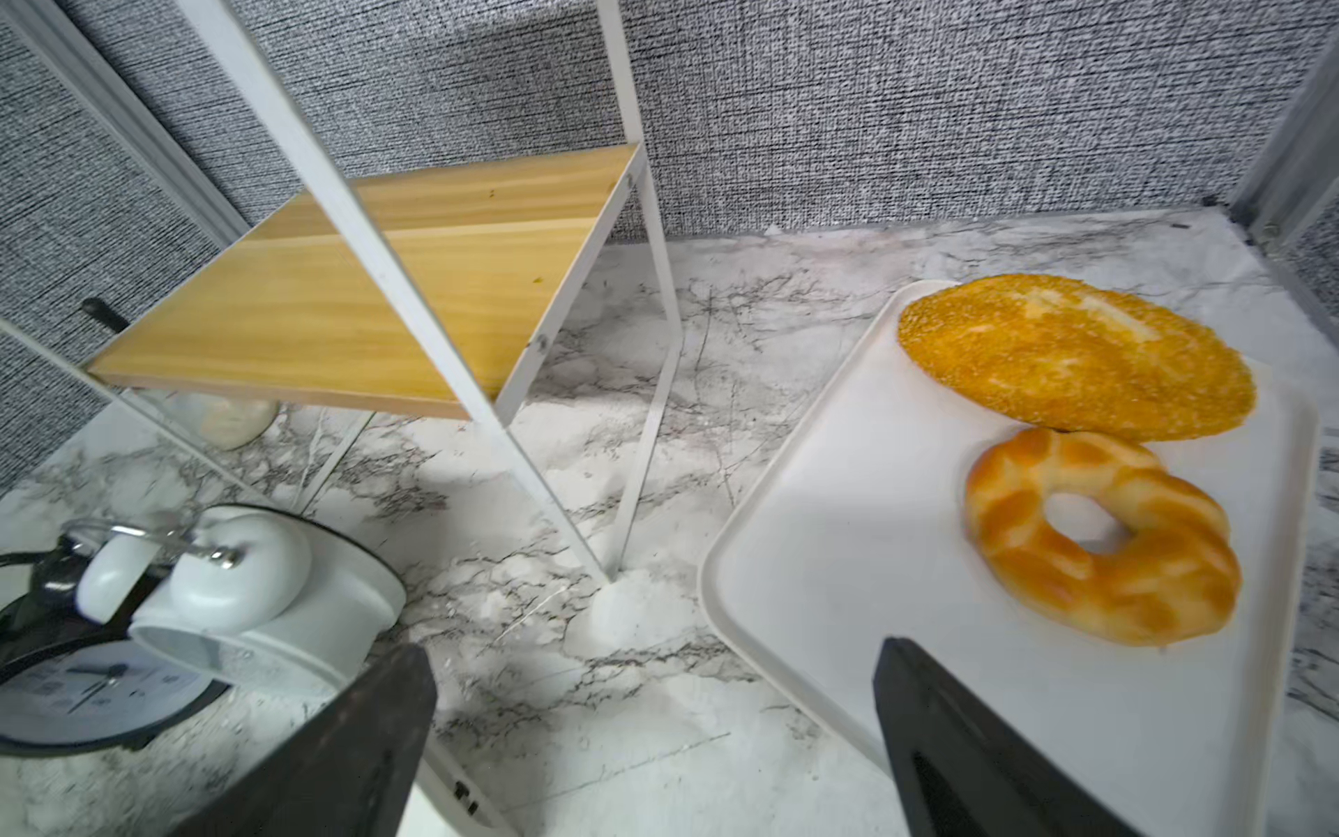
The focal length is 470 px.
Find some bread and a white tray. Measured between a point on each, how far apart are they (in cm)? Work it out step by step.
Bread: pixel (1071, 356), depth ≈ 25.7 cm
White tray: pixel (844, 562), depth ≈ 26.8 cm
Difference in the image plane ≈ 16.3 cm
Depth difference = 26.8 - 25.7 = 1.1 cm
Total distance = √(difference in the image plane² + depth difference²) = √(16.3² + 1.1²) = 16.3 cm
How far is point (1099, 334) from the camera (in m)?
0.26
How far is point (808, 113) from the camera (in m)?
0.43
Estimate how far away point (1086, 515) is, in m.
0.25
